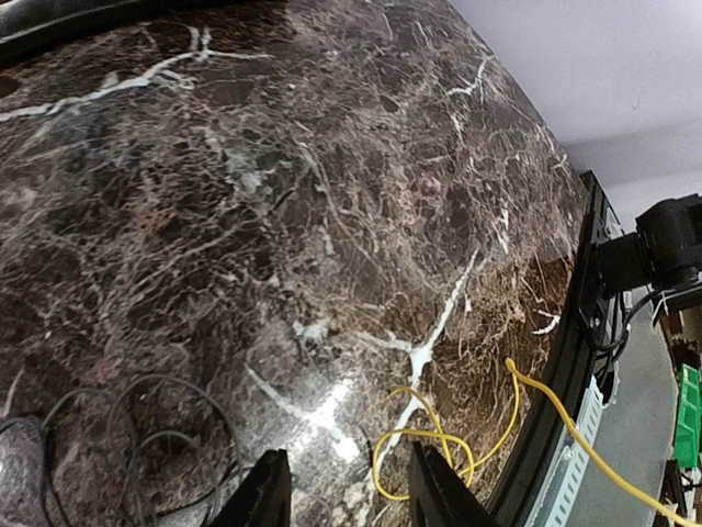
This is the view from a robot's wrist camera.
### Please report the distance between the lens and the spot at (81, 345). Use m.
0.121 metres

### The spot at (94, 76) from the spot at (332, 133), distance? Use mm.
143 millimetres

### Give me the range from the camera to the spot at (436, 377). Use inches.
8.2 inches

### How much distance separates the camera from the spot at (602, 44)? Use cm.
37.4 centimetres

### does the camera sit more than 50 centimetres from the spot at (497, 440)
nope

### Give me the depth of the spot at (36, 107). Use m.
0.129 metres

